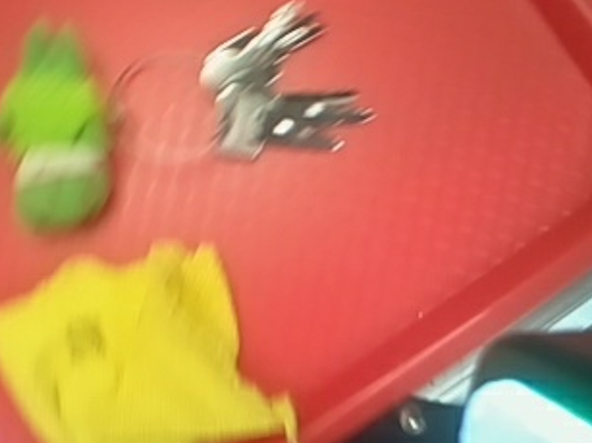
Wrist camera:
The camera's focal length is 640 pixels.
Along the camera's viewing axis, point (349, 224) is 26.3 cm out.
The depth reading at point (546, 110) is 27.1 cm.
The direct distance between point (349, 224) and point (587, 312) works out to 10.0 cm.
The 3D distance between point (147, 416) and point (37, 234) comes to 8.7 cm.
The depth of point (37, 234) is 25.5 cm.
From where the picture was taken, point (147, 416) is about 23.4 cm away.
